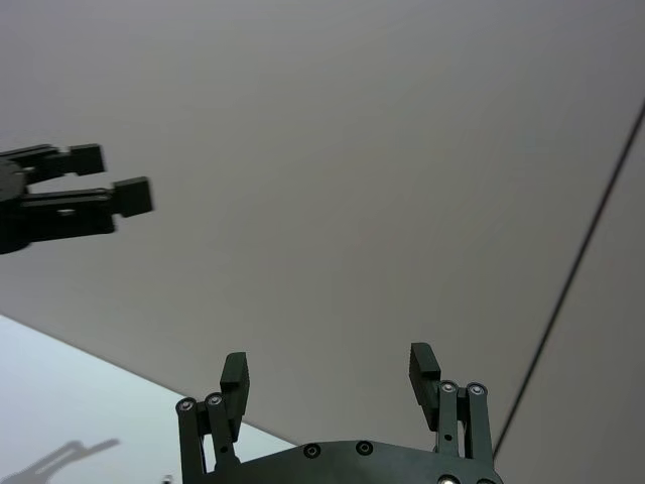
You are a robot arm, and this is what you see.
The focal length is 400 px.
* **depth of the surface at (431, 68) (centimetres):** 33.7
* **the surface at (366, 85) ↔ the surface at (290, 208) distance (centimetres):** 13.7
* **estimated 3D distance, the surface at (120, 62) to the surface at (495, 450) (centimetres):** 56.3
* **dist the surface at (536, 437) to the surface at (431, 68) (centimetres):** 35.6
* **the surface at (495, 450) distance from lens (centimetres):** 39.7
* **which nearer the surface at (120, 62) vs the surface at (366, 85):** surface at (366, 85)
